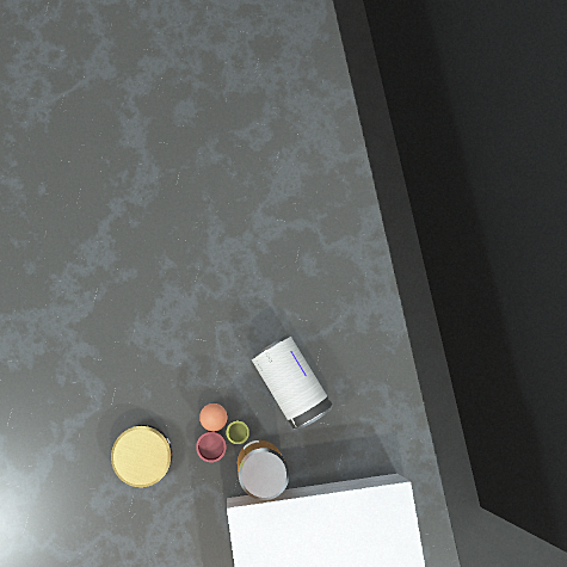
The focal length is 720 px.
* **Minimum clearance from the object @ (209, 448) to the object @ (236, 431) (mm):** 5 mm
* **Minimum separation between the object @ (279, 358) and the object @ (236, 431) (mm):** 55 mm
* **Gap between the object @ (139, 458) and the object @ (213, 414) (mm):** 53 mm
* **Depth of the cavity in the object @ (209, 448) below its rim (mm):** 17 mm
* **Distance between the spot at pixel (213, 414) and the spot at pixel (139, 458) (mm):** 121 mm
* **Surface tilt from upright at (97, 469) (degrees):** 90°
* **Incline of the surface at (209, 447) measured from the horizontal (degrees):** 0°
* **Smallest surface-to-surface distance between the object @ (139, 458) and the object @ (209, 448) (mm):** 36 mm
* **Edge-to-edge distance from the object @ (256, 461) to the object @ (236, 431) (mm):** 6 mm
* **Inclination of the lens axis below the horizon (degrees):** 82°
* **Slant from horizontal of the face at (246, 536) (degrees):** 0°
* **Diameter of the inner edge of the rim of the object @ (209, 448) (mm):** 37 mm
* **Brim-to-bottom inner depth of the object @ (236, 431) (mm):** 17 mm
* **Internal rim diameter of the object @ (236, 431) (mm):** 27 mm
